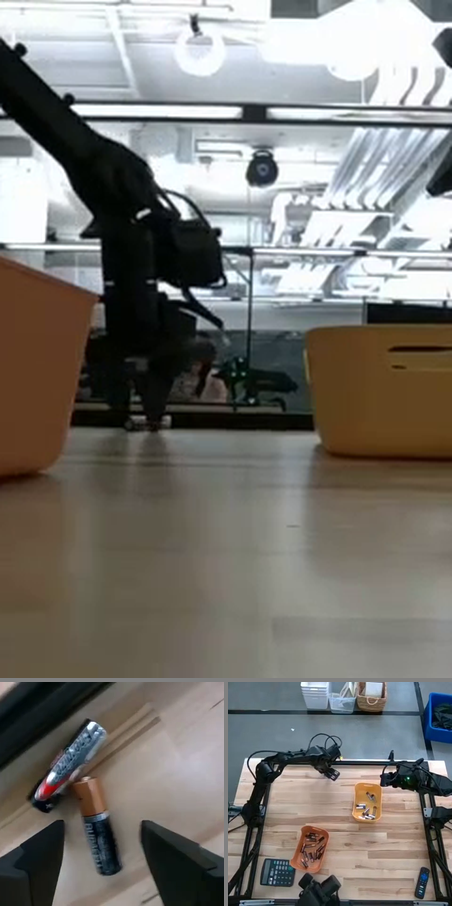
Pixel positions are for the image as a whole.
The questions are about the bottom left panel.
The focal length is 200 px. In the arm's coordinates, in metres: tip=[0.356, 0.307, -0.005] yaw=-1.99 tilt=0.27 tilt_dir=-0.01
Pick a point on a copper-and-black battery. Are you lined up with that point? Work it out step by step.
Copper-and-black battery: at (96, 831)
Where the gripper would land: (106, 830)
Error right in the image ≈ -0.004 m
Error up in the image ≈ 0.005 m
Image right, in the arm's axes = (cos(yaw), sin(yaw)) = (cos(-1.99), sin(-1.99)) = (-0.407, -0.913)
Image up, in the arm's axes = (-sin(yaw), cos(yaw)) = (0.913, -0.407)
Move = error right × image right + error up × image up = -0.004 × (-0.407, -0.913) + 0.005 × (0.913, -0.407) = (0.006, 0.002) m
Target = tip + move = (0.356, 0.307) + (0.006, 0.002) = (0.362, 0.309) m
Length of the move = √(0.006² + 0.002²) = 0.006 m
Lined up (within 0.02 m)? 0.006 < 0.02, so yes
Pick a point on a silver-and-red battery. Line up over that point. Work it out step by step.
Silver-and-red battery: at (67, 763)
Where the gripper would land: (106, 830)
Error right in the image ≈ -0.016 m
Error up in the image ≈ 0.036 m
Image right, in the arm's axes = (cos(yaw), sin(yaw)) = (cos(-1.99), sin(-1.99)) = (-0.407, -0.913)
Image up, in the arm's axes = (-sin(yaw), cos(yaw)) = (0.913, -0.407)
Move = error right × image right + error up × image up = -0.016 × (-0.407, -0.913) + 0.036 × (0.913, -0.407) = (0.039, 0.000) m
Target = tip + move = (0.356, 0.307) + (0.039, 0.000) = (0.395, 0.307) m
Length of the move = √(0.039² + 0.000²) = 0.039 m
Lined up before the move (within 0.02 m)? 0.039 ≥ 0.02, so no
